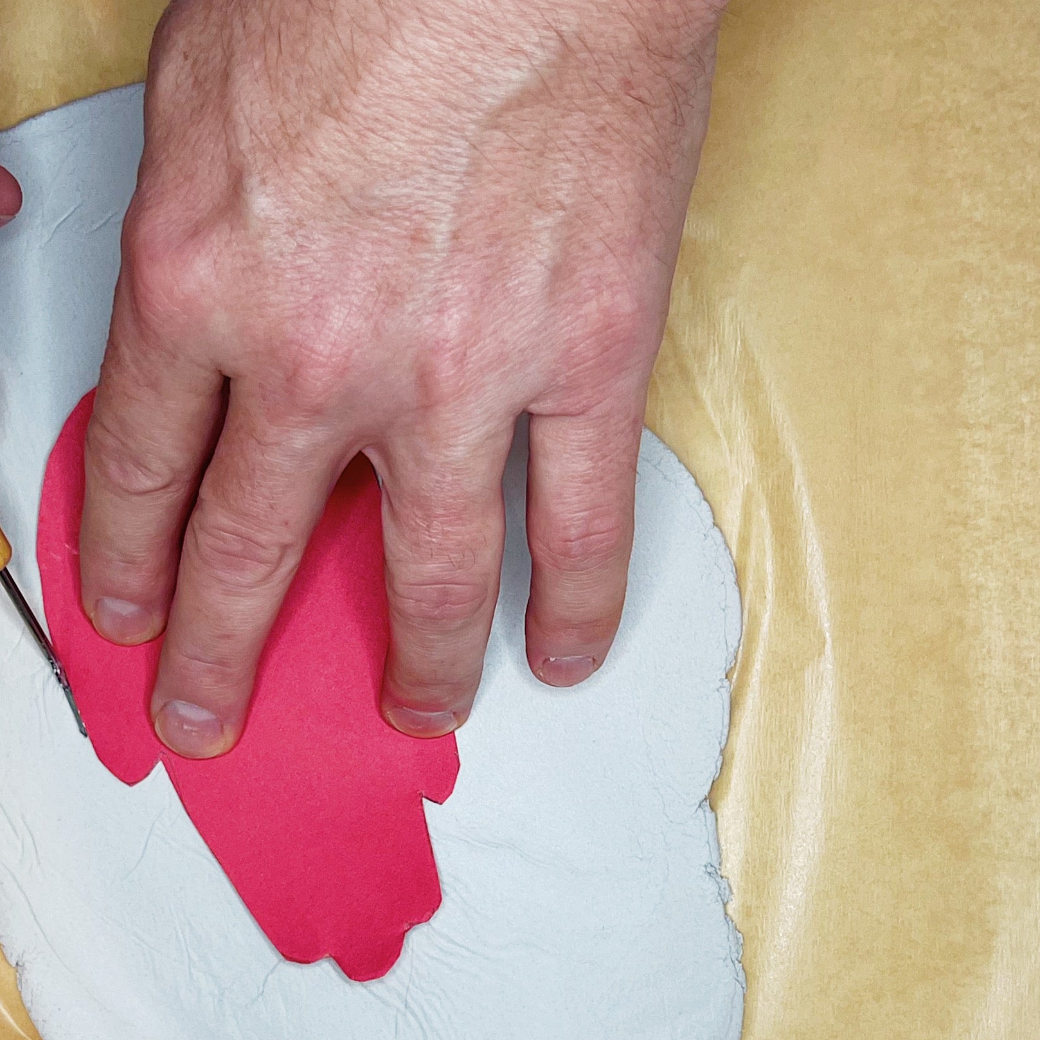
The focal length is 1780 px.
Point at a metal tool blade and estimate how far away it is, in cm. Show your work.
Location: (44, 646)
Edge pixels: (2, 569), (92, 738)
Span in the image = sqrt((92 - 2)**2 + (738 - 569)**2) = 191 px
Real span ~ 3.4 cm
Depth = focal length * real span / span in the image = 1780 * 3.4 / 191 = 31.7 cm
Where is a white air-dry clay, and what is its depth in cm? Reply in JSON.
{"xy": [139, 889], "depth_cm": 32.8}
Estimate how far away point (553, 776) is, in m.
0.333
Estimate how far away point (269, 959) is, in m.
0.327
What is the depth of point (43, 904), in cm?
32.8
